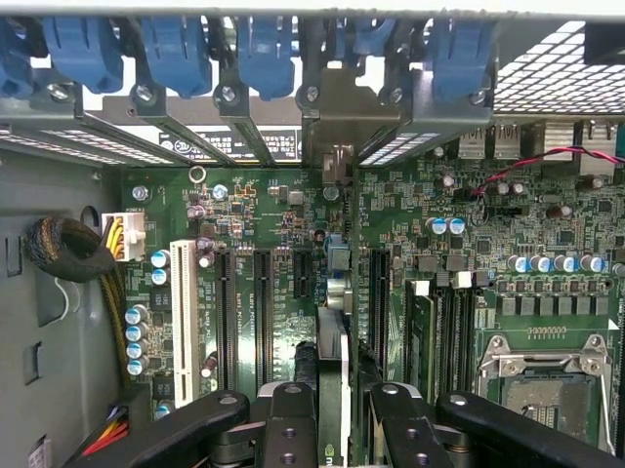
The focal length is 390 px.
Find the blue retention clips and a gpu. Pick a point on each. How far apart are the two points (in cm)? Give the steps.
Blue retention clips: pixel (265, 50), depth ≈ 7.9 cm
Gpu: pixel (332, 362), depth ≈ 12.1 cm
Offset across the image ≈ 8.0 cm
Depth offset = 12.1 - 7.9 = 4.2 cm
Total distance = √(offset across the image² + depth offset²) = √(8.0² + 4.2²) = 9.0 cm
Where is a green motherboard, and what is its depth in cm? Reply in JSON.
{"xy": [410, 215], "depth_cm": 20.5}
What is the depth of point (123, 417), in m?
0.185
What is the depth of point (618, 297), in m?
0.212
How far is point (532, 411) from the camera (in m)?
0.214
